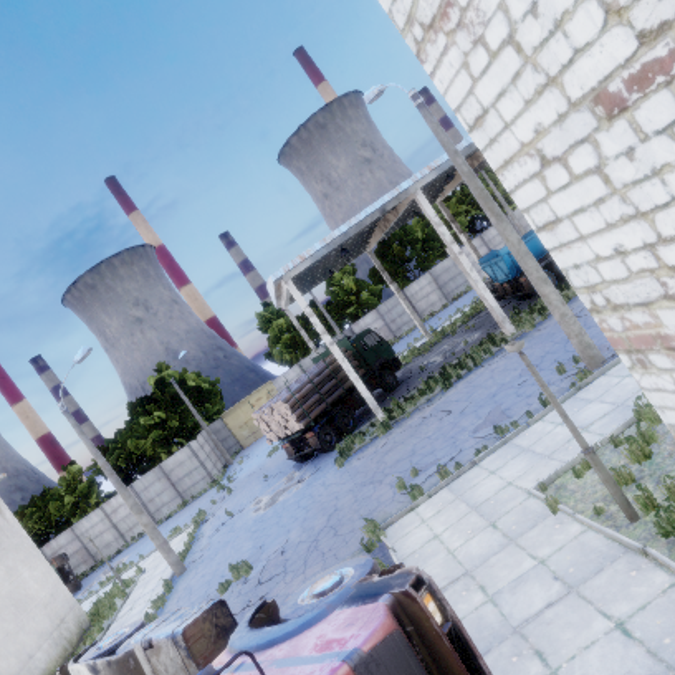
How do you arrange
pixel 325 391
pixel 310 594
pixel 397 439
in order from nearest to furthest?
pixel 310 594 → pixel 397 439 → pixel 325 391

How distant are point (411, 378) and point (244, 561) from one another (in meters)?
15.9

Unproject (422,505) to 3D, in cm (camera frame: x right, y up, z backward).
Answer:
(213, -434, -1349)

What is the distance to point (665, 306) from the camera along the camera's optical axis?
193 inches

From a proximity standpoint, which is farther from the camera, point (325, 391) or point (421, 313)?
point (421, 313)

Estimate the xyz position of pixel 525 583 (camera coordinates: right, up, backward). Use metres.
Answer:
(2.94, -3.92, -8.41)

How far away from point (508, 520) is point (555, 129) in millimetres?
7979

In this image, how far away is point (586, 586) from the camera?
7655 mm

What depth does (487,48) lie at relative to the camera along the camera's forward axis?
486 cm

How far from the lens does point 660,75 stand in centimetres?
363

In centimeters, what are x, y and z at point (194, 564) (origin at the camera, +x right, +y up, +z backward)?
(-620, -983, -2182)

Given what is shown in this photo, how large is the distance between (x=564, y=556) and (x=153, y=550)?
2856cm

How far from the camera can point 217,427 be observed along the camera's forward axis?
48.6m

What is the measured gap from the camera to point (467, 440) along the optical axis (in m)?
15.8

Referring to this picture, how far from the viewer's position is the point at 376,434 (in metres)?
22.6

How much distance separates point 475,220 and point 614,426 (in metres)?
49.3

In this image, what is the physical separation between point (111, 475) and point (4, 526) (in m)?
5.63

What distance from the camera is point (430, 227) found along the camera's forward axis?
53.6 metres

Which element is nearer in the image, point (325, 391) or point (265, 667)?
point (265, 667)

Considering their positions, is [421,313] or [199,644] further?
[421,313]

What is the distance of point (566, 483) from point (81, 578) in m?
39.3

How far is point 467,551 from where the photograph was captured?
10.3 meters

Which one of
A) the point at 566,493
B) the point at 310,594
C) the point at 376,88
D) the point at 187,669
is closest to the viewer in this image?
the point at 310,594
